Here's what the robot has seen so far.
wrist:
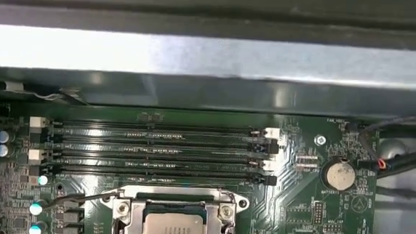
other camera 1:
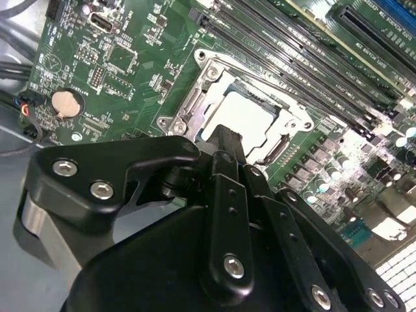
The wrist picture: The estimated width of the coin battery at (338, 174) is 2.3 cm.
